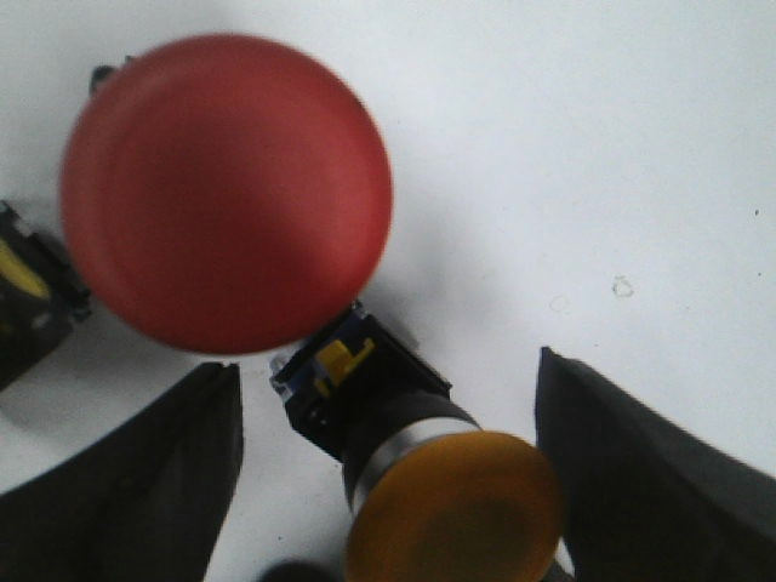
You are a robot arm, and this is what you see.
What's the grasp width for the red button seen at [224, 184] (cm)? 3.7
